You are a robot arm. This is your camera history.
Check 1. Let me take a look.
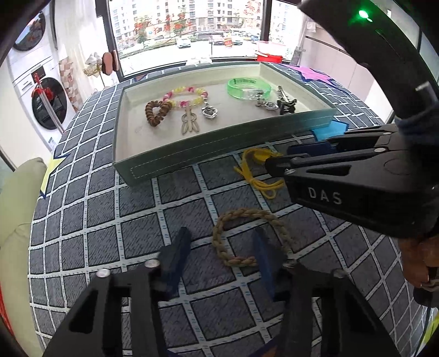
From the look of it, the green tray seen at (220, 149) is 6.6 inches from the camera.
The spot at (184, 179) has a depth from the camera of 6.2 inches.
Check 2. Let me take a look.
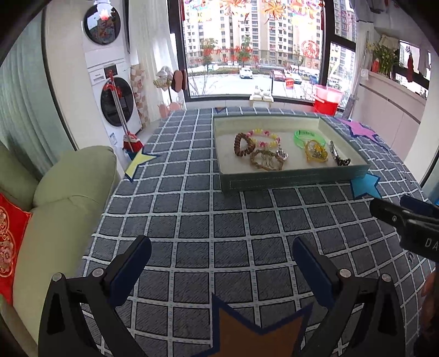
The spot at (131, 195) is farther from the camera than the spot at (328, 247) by 3.2 inches.
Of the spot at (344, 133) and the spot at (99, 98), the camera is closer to the spot at (344, 133).
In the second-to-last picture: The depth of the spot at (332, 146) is 4.7 inches.
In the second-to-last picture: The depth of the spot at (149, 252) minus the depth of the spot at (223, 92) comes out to -5.2 inches.
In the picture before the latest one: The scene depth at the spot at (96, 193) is 5.9 inches.
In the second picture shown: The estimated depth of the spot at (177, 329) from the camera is 4.7 inches.
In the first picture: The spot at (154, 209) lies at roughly 5.5 inches from the camera.
